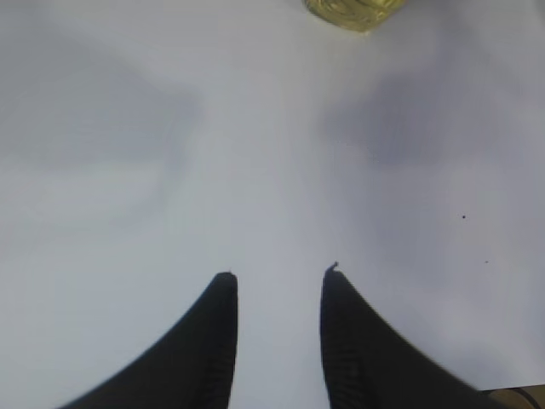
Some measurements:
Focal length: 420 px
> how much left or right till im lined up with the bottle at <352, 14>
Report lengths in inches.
2.0 right
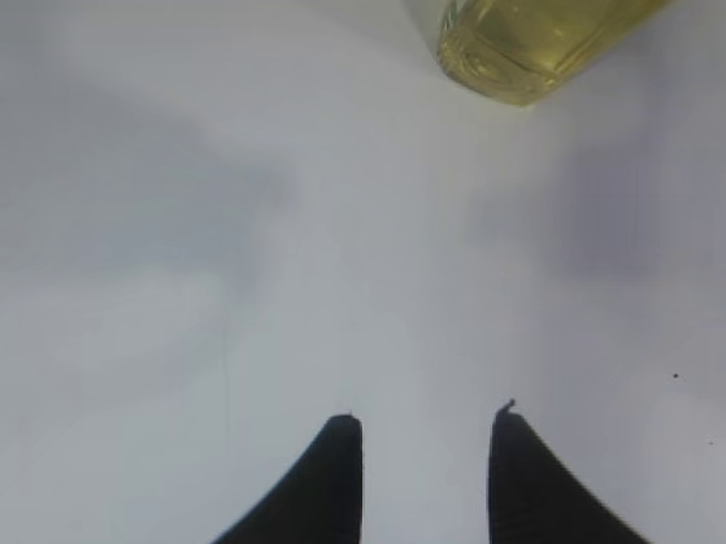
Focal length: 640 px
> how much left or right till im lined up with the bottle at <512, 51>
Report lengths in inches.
1.5 right
